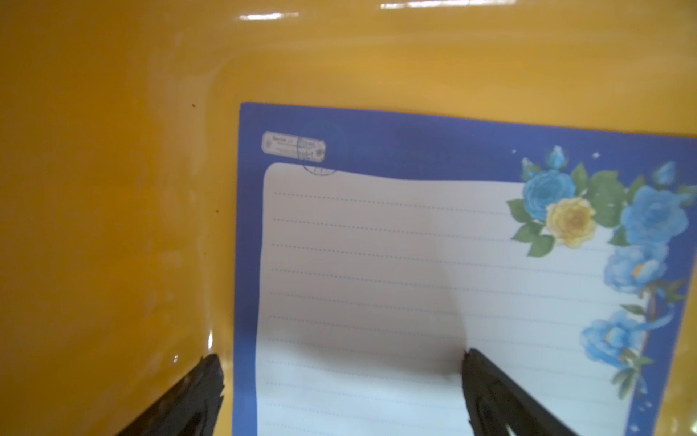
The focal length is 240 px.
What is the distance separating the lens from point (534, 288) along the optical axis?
0.288 feet

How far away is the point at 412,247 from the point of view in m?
0.090

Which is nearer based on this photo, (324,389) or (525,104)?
(525,104)

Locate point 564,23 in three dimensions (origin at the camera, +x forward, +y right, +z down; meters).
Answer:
(0.074, 0.068, -0.057)

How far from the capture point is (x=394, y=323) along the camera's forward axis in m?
0.095

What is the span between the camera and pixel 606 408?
96 mm

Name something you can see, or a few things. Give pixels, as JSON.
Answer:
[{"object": "bare box floor", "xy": [113, 188]}]

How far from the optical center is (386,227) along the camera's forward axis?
0.089 metres

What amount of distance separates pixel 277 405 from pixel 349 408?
3.0cm

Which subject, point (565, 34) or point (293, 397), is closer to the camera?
point (565, 34)

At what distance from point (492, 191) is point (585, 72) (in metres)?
0.043

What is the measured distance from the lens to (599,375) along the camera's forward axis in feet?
0.306

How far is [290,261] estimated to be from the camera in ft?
0.310

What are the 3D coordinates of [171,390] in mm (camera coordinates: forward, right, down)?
(73, -51, 47)

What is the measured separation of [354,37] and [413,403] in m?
0.130

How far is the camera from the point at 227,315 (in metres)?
0.100

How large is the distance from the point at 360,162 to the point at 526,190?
0.187 feet
